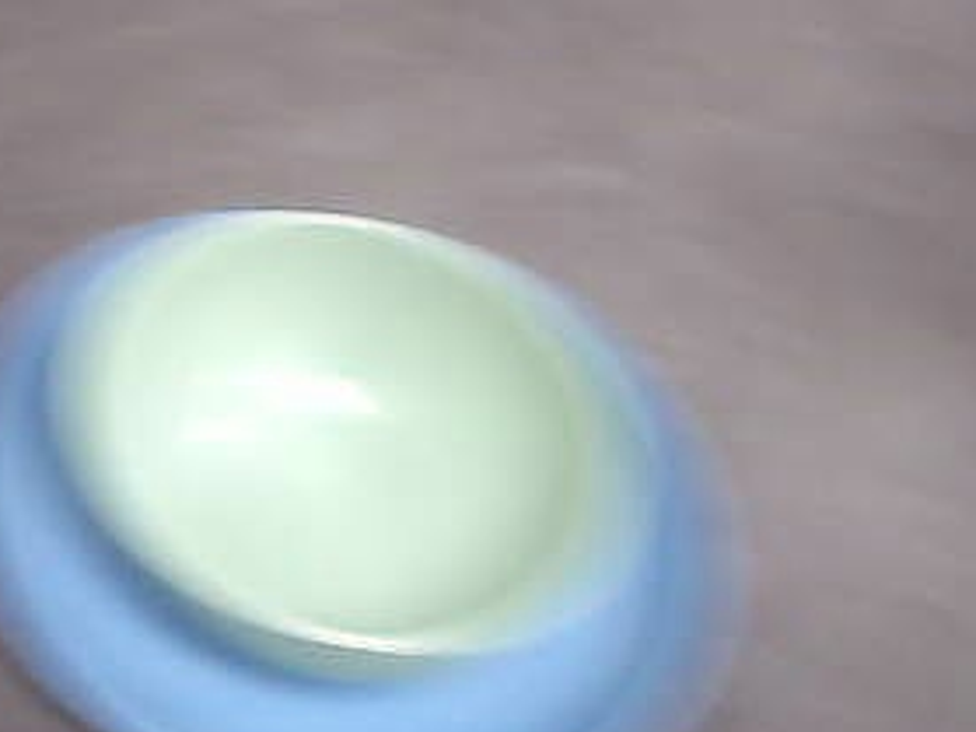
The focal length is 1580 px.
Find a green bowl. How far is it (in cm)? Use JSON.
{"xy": [337, 422], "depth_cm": 45.9}
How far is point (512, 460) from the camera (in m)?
0.449
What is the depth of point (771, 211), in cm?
55.8
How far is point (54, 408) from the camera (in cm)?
41.9
